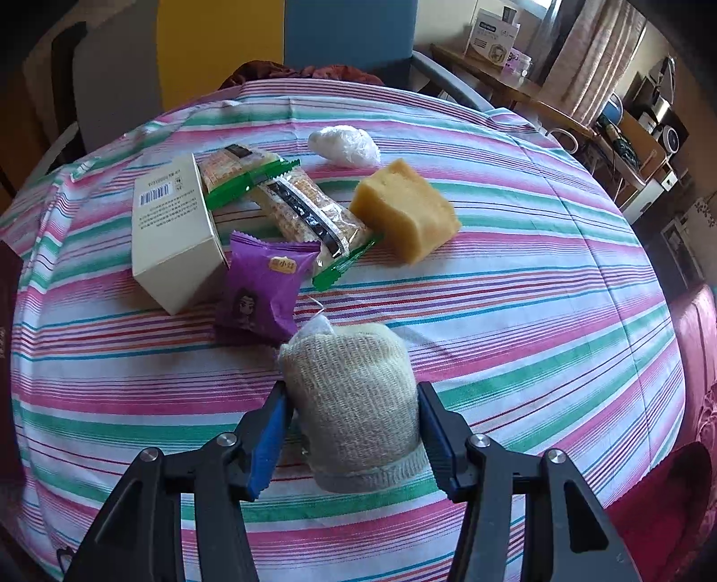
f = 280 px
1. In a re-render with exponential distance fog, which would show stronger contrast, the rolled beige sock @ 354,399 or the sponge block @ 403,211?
The rolled beige sock
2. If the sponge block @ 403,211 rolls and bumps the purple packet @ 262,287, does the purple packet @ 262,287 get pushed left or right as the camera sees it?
Left
